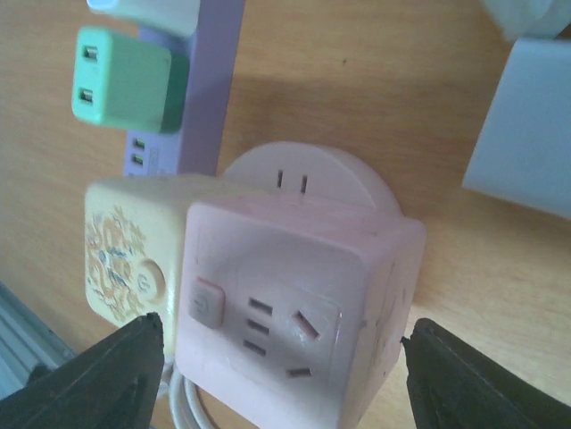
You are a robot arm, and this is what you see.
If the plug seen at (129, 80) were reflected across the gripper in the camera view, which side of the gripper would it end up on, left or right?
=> right
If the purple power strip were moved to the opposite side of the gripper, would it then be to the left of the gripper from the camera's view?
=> no
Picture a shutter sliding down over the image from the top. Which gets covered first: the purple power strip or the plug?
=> the plug
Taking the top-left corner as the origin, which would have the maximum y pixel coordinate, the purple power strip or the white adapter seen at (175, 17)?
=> the purple power strip
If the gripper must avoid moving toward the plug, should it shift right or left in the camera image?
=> right
